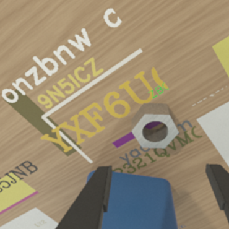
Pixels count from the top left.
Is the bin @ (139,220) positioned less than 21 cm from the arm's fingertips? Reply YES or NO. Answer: YES
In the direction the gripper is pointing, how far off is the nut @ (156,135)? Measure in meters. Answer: approximately 0.072 m
